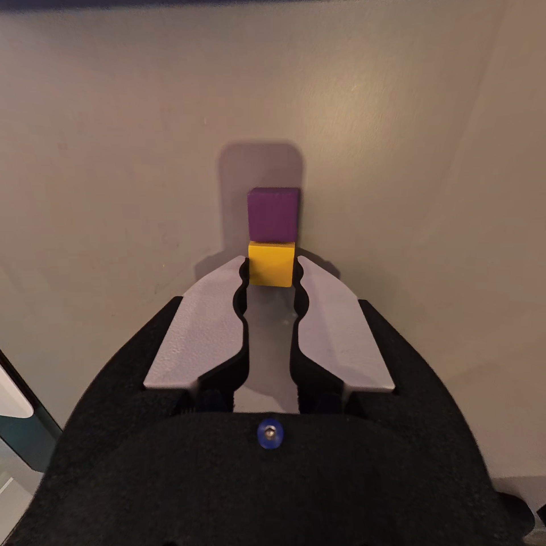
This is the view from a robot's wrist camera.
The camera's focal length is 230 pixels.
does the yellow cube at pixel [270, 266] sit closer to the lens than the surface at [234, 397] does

Yes.

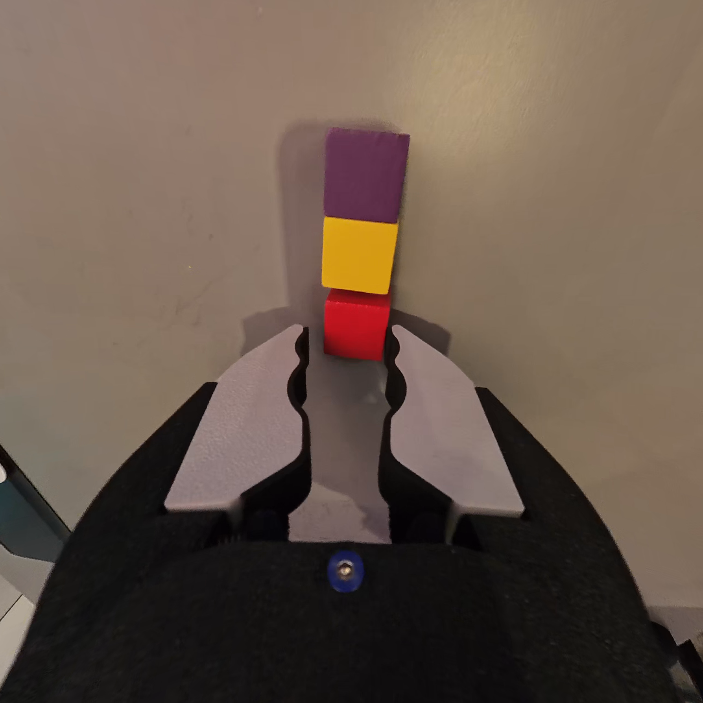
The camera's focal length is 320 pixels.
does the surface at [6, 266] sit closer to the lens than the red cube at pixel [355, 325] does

No.

